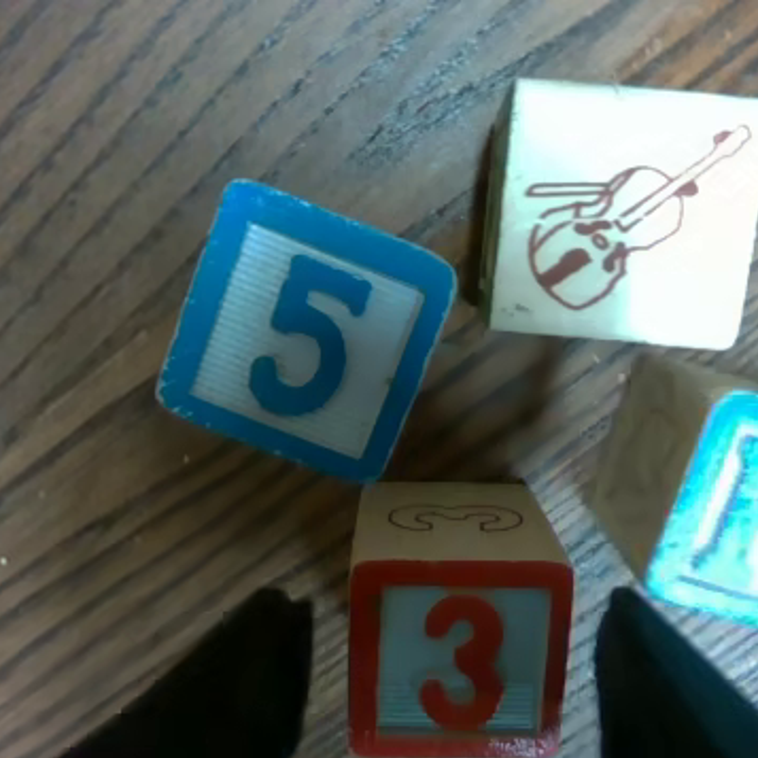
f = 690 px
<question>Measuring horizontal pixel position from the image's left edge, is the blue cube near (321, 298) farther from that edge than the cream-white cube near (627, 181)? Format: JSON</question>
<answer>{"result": "no"}</answer>
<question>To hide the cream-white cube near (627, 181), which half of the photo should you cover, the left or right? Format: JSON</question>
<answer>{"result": "right"}</answer>
